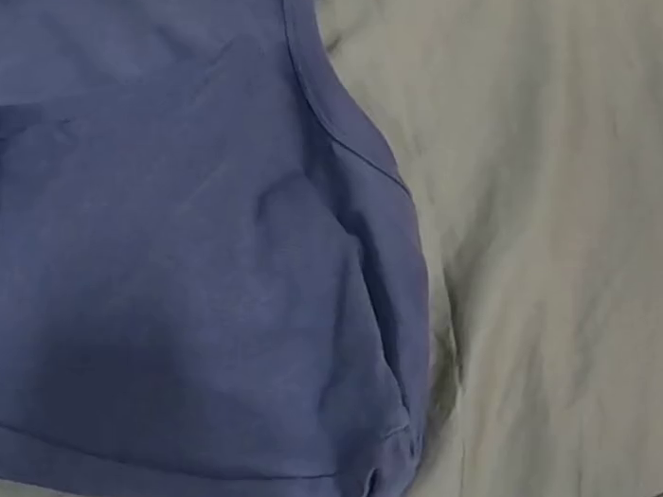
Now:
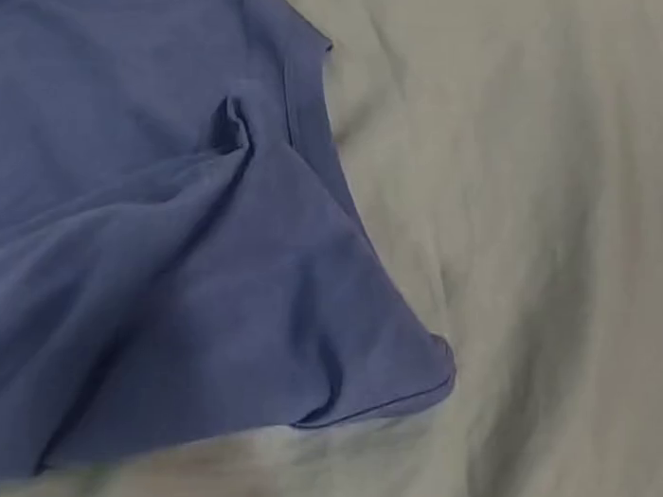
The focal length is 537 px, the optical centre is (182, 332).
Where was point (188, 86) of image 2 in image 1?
[202, 14]
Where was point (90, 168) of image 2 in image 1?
[120, 73]
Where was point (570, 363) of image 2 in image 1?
[525, 200]
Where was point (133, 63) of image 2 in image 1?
[155, 0]
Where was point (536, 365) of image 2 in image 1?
[495, 200]
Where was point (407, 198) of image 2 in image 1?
[385, 86]
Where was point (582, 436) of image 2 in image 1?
[540, 253]
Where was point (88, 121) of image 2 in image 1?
[117, 41]
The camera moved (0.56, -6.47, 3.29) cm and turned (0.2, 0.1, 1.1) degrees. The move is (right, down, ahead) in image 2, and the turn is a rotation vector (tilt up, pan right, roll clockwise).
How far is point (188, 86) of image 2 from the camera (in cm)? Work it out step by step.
Match in image 1: (202, 14)
Lens distortion: too large to triangulate
Depth by eye ≈ 25.2 cm
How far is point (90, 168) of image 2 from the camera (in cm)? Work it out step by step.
Match in image 1: (120, 73)
Lens distortion: too large to triangulate
Depth by eye ≈ 24.2 cm
